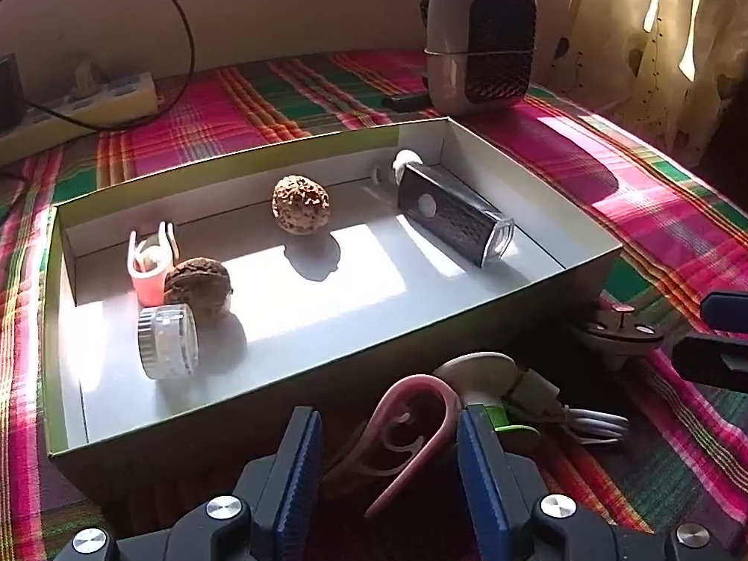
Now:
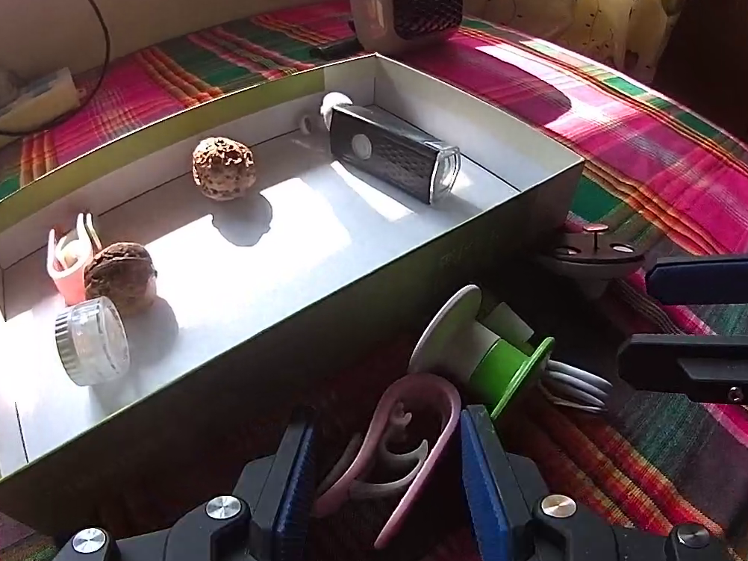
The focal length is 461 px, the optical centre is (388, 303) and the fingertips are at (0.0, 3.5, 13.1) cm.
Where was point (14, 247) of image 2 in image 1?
[91, 239]
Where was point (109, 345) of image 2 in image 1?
[186, 348]
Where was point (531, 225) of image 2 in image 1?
[569, 299]
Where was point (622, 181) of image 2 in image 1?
[654, 266]
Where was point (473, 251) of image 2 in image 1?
[516, 317]
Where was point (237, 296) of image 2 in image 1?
[302, 324]
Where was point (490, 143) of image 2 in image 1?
[541, 219]
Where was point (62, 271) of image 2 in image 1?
[141, 272]
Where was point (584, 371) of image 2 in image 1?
[605, 414]
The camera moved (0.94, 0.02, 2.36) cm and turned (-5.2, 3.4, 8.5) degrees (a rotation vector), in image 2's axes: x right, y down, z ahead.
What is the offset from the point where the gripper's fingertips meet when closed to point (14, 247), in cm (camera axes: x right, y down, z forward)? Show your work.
Same point in image 1: (91, 239)
Lens distortion: too large to triangulate
Depth ≈ 17.0 cm
Right of the camera ≈ -18.4 cm
Down from the camera ≈ -2.7 cm
Offset = (right, down, depth) - fingertips = (-18.4, -2.7, 17.0) - (0.0, 3.5, 13.1) = (-18.4, -6.2, 3.9) cm
If I closed now, would that point be between the fingertips? no
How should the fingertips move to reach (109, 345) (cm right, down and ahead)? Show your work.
Same point in image 1: (186, 348)
Lens distortion: too large to triangulate
Depth ≈ 12.7 cm
Right of the camera ≈ -8.9 cm
Down from the camera ≈ 1.3 cm
Offset = (right, down, depth) - fingertips = (-8.9, 1.3, 12.7) - (0.0, 3.5, 13.1) = (-8.9, -2.2, -0.4) cm
If I closed now, would that point be between the fingertips? no
